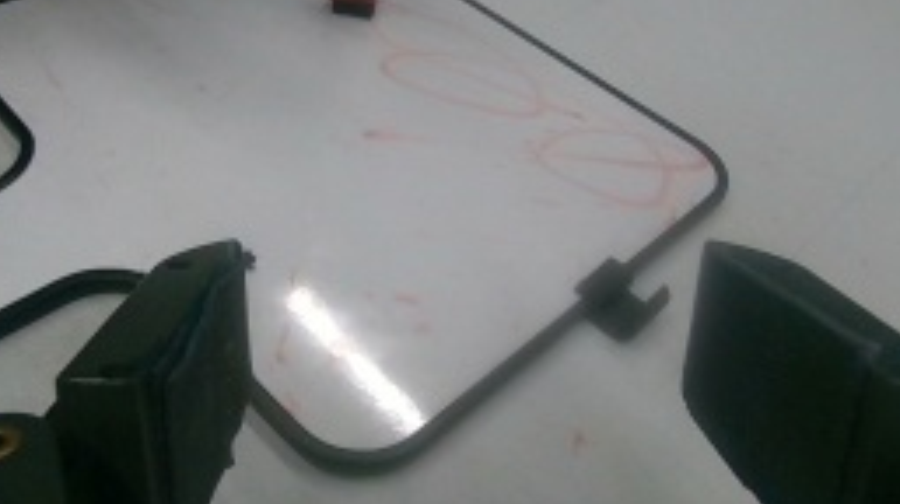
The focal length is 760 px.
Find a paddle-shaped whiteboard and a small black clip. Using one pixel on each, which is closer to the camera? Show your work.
Paddle-shaped whiteboard: at (428, 173), depth ≈ 21.5 cm
Small black clip: at (618, 309), depth ≈ 19.1 cm
Compare the depths: 19.1 < 21.5
Closer: small black clip
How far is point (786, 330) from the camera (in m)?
0.082
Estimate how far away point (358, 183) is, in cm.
20.9
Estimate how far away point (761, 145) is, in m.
0.248
